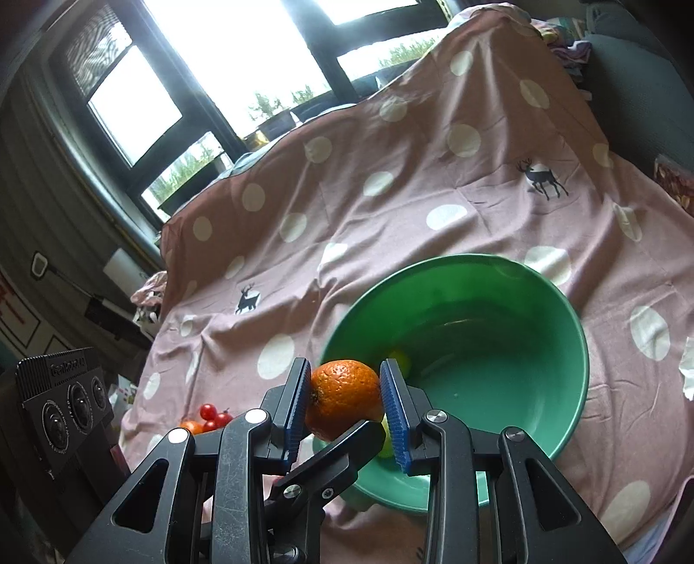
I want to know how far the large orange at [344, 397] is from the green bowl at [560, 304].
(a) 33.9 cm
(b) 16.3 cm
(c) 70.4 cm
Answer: (b)
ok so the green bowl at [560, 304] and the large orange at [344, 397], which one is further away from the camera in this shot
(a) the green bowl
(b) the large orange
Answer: (a)
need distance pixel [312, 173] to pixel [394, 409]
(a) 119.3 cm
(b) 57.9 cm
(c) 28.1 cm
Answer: (b)
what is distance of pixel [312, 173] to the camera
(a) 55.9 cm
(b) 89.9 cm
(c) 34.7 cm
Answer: (a)
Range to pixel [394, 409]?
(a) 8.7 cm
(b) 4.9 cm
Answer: (a)
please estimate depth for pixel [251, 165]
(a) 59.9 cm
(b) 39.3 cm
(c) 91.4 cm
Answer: (a)
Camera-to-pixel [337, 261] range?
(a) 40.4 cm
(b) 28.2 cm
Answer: (a)
